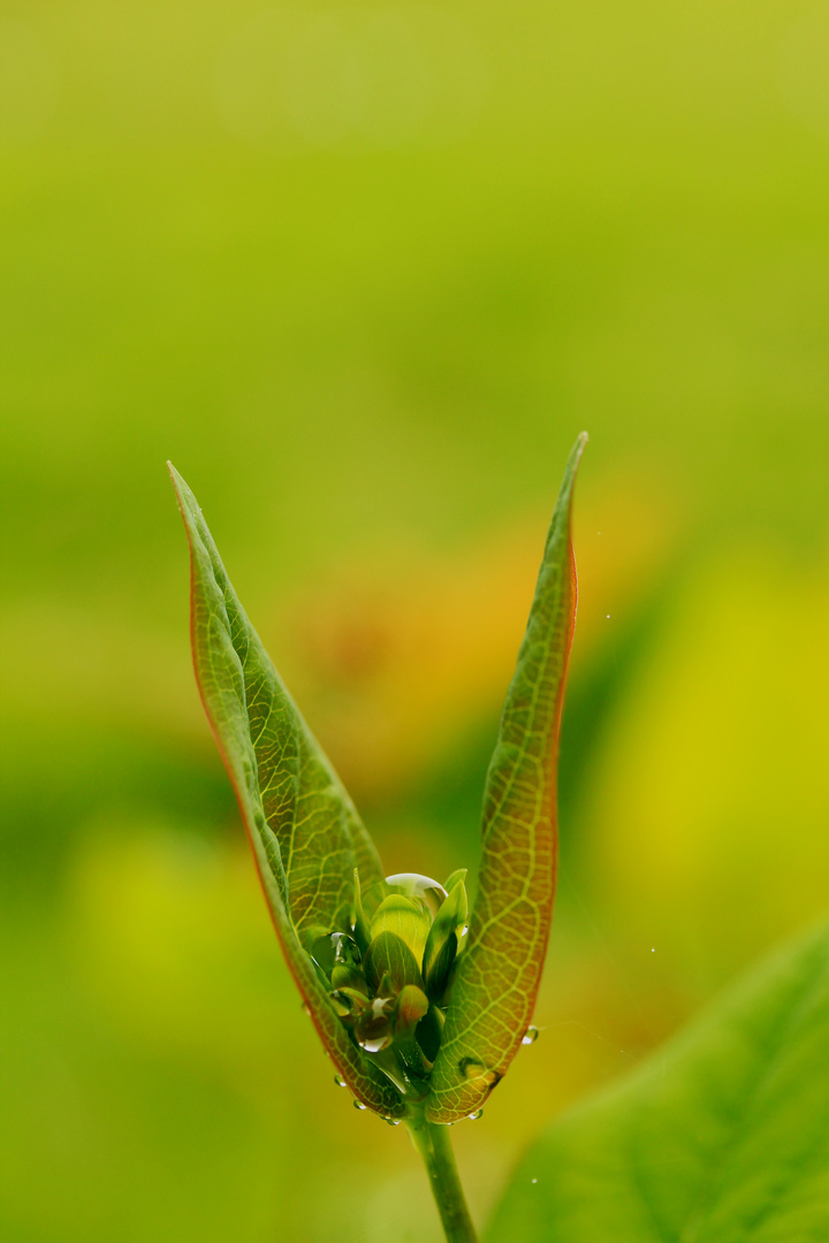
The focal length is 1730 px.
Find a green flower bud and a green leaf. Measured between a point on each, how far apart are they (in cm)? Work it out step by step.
Green flower bud: at (443, 942), depth: about 10.4 cm
Green leaf: at (516, 847), depth: about 9.3 cm
Offset across the image: about 0.8 cm
Depth offset = 10.4 - 9.3 = 1.1 cm
Total distance = sqrt(offset across the image^2 + depth offset^2) = sqrt(0.8^2 + 1.1^2) = 1.4 cm
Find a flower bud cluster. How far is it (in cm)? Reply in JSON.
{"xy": [396, 973], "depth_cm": 10.3}
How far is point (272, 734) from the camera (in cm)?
10.5
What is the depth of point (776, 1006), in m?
0.133
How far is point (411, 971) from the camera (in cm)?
10.3
